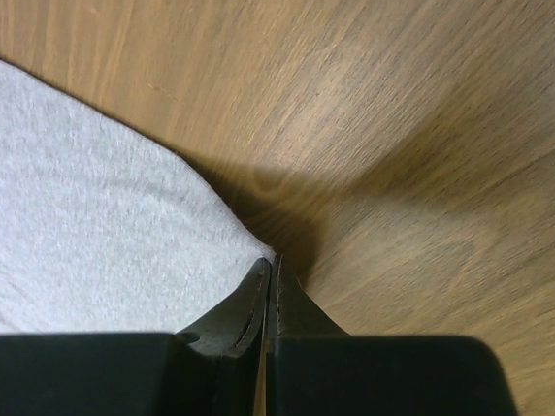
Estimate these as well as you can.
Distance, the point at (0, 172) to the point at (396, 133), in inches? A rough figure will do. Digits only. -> 11
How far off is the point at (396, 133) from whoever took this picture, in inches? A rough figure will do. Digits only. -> 5
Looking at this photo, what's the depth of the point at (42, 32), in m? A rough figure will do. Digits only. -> 0.20
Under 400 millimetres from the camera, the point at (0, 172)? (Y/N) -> Y
